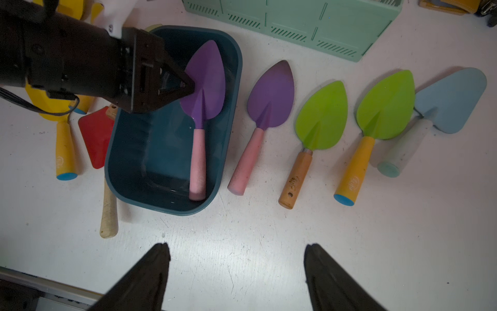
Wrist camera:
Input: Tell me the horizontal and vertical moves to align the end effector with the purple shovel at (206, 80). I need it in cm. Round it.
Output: left: 5 cm, then up: 6 cm
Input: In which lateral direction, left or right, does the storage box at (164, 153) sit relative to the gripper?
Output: left
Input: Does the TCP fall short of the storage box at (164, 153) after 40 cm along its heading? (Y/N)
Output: N
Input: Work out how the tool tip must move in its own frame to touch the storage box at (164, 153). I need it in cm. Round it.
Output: left: 14 cm, then down: 5 cm, then forward: 21 cm
